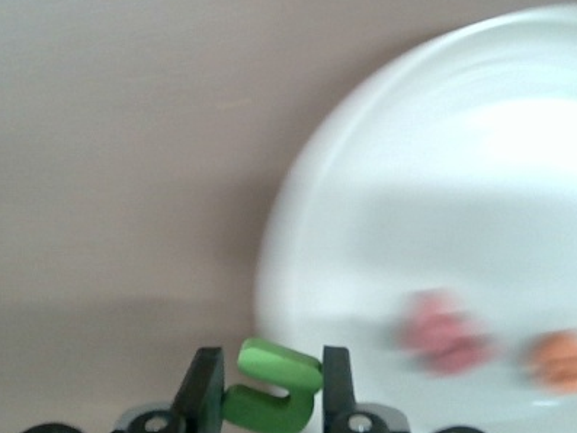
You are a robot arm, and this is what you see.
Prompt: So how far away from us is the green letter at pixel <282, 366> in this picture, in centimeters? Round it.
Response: About 15 cm.

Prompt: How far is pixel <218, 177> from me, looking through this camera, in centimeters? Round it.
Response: About 21 cm.

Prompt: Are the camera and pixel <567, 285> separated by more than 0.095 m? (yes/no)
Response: Yes.

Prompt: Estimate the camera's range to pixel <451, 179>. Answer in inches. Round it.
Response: About 8 in.

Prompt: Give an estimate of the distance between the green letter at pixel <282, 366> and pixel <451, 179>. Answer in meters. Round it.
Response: About 0.10 m.

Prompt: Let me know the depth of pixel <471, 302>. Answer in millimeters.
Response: About 218 mm.

